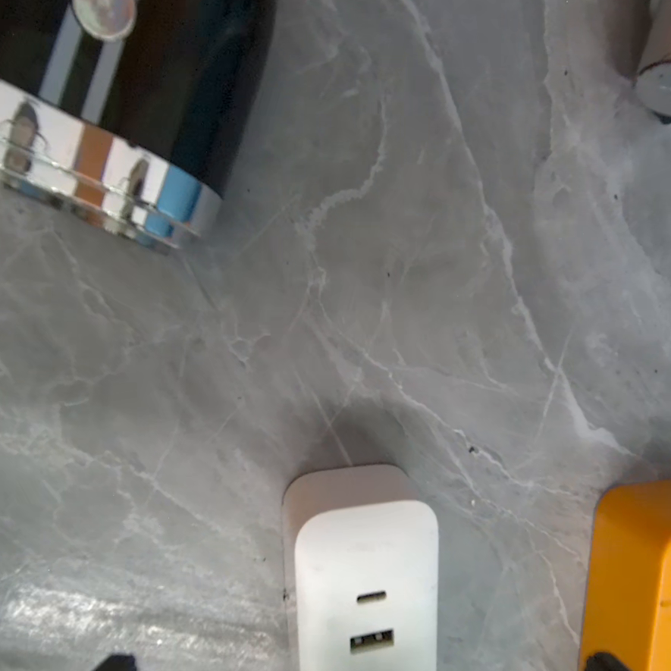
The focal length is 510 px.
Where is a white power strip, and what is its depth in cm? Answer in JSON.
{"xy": [362, 535], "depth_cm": 13.4}
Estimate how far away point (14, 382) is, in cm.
12.9
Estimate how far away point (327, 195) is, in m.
0.139
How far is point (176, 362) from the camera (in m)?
0.138
